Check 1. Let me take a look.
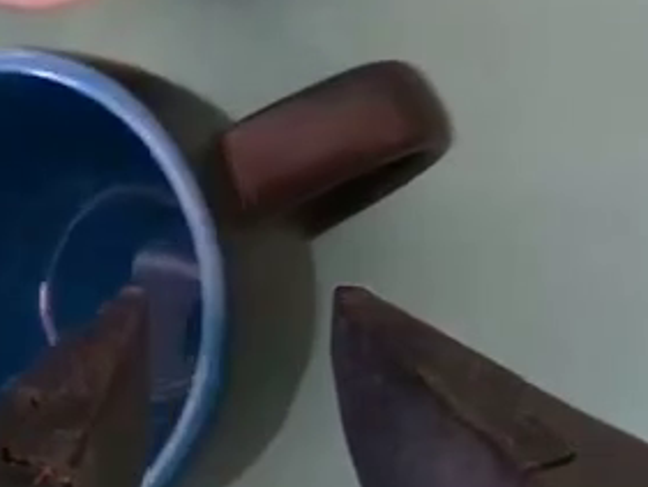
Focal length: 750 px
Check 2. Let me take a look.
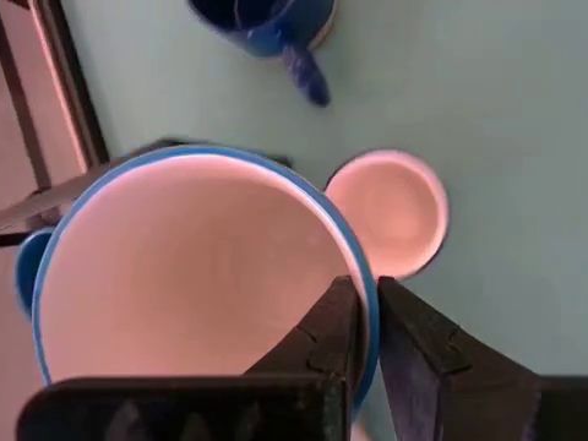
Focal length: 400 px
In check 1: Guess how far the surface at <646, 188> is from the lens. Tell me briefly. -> The depth of the surface at <646, 188> is 21.3cm.
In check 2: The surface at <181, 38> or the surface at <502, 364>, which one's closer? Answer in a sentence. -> Checking the surface at <502, 364> against the surface at <181, 38>, the one with less depth is the surface at <502, 364>.
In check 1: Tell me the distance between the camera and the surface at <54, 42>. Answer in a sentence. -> From where the picture was taken, the surface at <54, 42> is about 22.4cm away.
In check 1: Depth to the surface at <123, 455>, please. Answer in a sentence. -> The camera sees the surface at <123, 455> at a depth of 7.8cm.
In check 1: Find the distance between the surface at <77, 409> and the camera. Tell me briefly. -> The depth of the surface at <77, 409> is 6.7cm.
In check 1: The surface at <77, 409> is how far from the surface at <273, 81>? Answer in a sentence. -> The straight-line distance between the surface at <273, 81> and the surface at <77, 409> is 16.5cm.
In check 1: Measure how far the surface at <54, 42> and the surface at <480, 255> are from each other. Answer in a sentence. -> The segment joining the surface at <54, 42> and the surface at <480, 255> has a length of 14.3cm.
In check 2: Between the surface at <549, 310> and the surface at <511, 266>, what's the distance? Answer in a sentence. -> Measured point to point, the surface at <549, 310> and the surface at <511, 266> are 4.8cm apart.
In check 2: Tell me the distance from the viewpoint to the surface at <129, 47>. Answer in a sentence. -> In camera coordinates, the surface at <129, 47> has a depth of 43.5cm.
